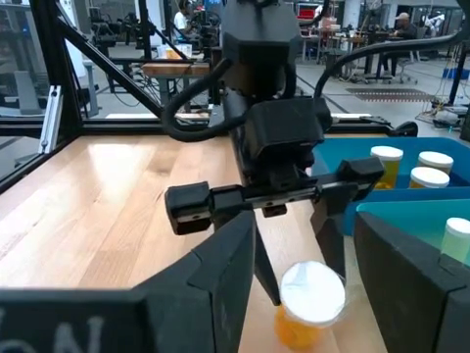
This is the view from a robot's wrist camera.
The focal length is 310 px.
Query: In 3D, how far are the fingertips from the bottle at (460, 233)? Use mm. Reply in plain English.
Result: Estimated at 251 mm.
